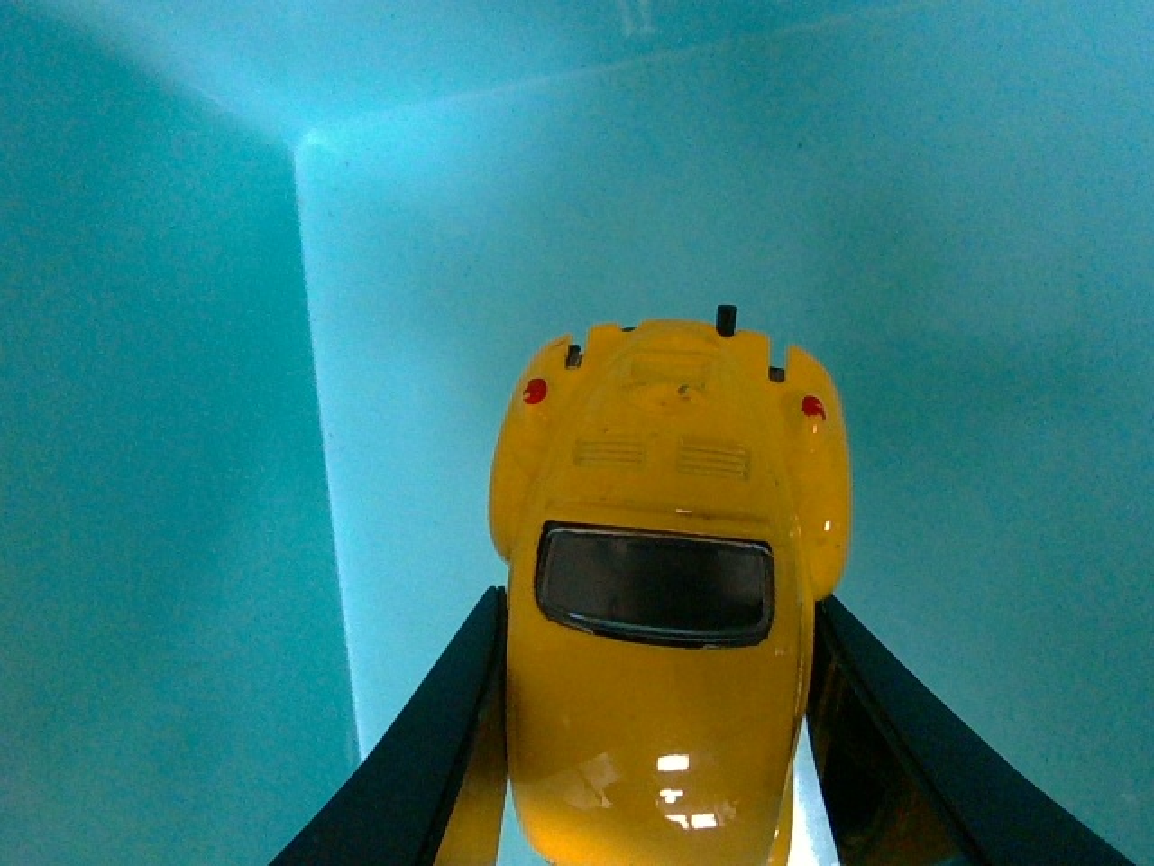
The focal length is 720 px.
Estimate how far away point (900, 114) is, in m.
0.16
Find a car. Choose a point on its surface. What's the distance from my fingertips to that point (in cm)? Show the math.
Where the fingertips would meet: pixel (639, 595), depth ~ 10.2 cm
Car: pixel (671, 479), depth ~ 8.0 cm
Ahead = object depth - fingertip depth = 8.0 - 10.2 = -2.2 cm
Right of the fingertips ~ 0.2 cm
Down from the fingertips ~ -1.7 cm
Straight-line distance = sqrt(ahead**2 + right**2 + down**2) = sqrt((-2.2)**2 + 0.2**2 + (-1.7)**2) = 2.8 cm
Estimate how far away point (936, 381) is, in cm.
15.7
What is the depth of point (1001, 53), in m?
0.15
